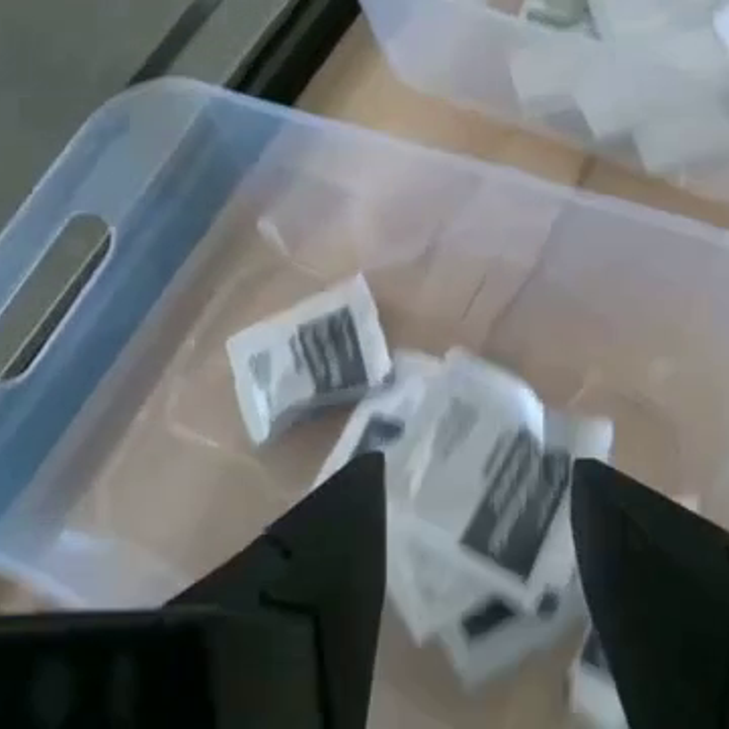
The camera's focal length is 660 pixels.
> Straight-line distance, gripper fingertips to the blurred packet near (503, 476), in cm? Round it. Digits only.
7
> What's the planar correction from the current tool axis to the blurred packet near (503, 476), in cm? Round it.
1 to the right; 3 down
